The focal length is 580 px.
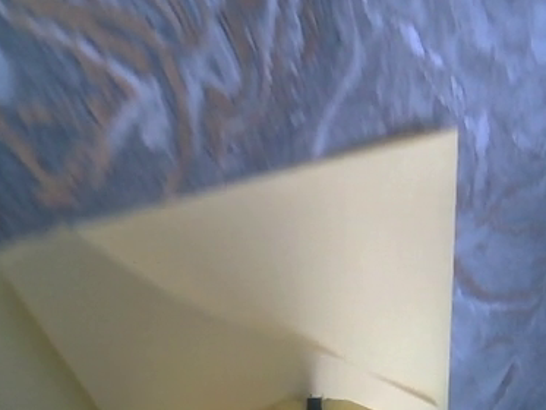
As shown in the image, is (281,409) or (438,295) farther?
(438,295)

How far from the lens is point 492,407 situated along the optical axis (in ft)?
0.478

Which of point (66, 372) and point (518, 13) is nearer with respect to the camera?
point (66, 372)

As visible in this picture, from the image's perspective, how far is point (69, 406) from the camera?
0.067 meters

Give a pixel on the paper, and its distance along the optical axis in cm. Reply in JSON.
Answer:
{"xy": [313, 261], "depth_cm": 9.0}

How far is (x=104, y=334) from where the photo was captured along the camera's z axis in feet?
0.225

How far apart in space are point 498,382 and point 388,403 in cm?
5.1

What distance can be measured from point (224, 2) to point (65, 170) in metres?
0.029

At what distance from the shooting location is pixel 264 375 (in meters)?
0.087

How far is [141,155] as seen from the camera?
68 millimetres

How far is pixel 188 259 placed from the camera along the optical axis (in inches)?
2.94

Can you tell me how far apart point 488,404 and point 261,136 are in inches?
4.13

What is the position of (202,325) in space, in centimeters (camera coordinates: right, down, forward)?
(-0.9, 1.6, 7.8)

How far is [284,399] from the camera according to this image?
0.090 metres

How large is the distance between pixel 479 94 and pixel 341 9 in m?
0.044

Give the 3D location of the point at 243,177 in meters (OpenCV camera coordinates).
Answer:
(-0.004, -0.004, 0.078)

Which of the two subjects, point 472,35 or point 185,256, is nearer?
point 185,256

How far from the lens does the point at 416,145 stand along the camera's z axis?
103mm
